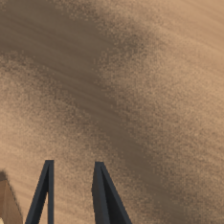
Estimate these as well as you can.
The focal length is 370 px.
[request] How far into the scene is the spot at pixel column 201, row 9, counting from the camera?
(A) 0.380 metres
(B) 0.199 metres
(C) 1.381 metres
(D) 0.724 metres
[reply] (B)
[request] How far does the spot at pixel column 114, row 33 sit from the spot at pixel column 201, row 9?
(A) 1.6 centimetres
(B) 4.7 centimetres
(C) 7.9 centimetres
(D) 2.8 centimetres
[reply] (B)
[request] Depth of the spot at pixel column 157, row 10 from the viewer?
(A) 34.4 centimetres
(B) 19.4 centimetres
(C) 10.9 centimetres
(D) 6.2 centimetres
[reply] (B)
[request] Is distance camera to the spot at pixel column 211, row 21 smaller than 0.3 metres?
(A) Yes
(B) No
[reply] (A)
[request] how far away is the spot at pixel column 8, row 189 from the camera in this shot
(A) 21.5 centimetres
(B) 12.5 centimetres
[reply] (A)
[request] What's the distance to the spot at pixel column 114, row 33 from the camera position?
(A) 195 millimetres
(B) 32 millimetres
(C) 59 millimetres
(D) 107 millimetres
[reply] (A)
